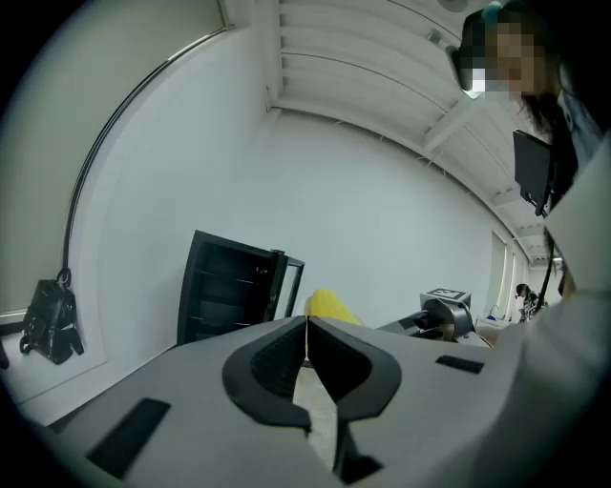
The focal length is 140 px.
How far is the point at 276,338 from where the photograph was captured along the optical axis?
0.071m

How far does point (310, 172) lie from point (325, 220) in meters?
0.508

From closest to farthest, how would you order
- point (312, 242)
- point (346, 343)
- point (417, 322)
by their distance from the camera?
point (346, 343)
point (417, 322)
point (312, 242)

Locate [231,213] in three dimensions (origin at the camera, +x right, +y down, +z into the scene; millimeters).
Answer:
(-681, -275, 1214)

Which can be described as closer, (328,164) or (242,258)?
(242,258)

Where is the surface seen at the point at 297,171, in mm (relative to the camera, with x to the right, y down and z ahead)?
(-88, -719, 1326)

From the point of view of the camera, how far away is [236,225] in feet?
3.958

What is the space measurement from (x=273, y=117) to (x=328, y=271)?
6.032ft

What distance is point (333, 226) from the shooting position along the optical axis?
1298 millimetres

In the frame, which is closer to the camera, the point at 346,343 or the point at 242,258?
the point at 346,343

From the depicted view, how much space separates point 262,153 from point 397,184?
1.533 metres

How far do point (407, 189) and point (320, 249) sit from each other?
4.224 feet

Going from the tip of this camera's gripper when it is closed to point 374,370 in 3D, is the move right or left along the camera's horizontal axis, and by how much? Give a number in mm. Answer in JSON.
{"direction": "right", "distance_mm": 19}

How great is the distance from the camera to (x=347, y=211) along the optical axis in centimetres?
132.8

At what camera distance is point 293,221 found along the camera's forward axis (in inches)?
49.78

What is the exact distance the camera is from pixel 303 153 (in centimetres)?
135.7

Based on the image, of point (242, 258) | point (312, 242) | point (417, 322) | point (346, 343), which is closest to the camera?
point (346, 343)

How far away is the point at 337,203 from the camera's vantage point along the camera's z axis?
52.25 inches

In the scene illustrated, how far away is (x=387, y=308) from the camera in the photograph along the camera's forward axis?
127.0cm

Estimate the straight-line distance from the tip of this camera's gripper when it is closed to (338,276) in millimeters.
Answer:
1205

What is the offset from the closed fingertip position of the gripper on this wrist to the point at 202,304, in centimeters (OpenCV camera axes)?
(-62.8, 31.1, 61.0)

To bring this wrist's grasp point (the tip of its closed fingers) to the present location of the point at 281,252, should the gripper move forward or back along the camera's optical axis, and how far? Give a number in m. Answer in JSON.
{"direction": "forward", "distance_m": 0.527}

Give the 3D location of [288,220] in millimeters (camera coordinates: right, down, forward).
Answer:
(-155, -208, 1261)

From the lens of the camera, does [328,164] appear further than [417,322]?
Yes

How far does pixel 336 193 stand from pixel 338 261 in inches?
25.97

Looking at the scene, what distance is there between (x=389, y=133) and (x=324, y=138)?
0.844 metres

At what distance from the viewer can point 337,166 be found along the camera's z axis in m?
1.379
